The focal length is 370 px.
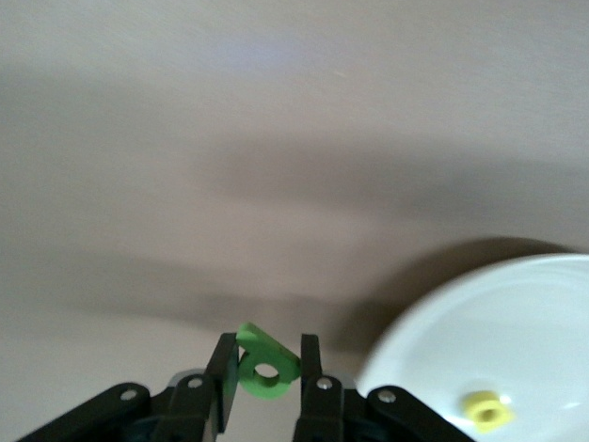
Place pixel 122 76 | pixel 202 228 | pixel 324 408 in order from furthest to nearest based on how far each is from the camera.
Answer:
pixel 202 228 > pixel 122 76 > pixel 324 408

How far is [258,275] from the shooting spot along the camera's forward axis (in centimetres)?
20.0

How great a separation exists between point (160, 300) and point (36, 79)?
124 mm

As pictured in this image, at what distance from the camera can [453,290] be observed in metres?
0.178

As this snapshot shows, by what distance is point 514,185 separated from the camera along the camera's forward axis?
18.5 cm

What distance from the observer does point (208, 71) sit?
0.545 ft

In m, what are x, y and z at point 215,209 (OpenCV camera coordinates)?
(-0.040, -0.006, 0.188)

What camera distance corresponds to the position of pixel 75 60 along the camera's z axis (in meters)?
0.164

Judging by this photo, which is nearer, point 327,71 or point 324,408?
point 324,408

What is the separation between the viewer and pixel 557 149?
179 mm

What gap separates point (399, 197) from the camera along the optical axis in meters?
0.186

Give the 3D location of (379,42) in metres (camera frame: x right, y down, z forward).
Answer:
(0.038, -0.080, 0.163)

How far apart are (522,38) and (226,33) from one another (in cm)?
13.3

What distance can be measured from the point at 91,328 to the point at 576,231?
0.276 metres

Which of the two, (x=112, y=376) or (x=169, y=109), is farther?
(x=112, y=376)

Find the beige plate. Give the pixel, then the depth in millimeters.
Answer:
(518, 326), 206 millimeters

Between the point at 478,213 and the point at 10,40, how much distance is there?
23.6 centimetres

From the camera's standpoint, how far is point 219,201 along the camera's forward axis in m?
0.186
